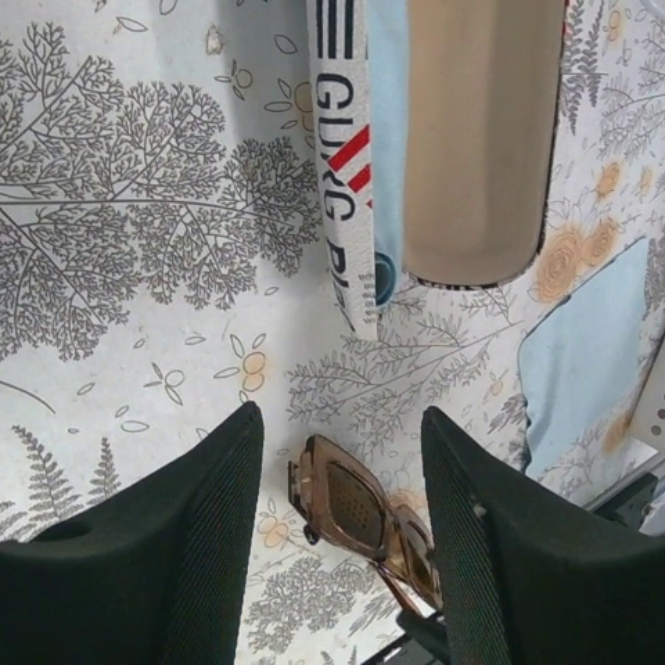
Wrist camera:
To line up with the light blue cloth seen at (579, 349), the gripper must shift right.
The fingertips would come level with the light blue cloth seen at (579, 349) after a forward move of 16.4 cm.
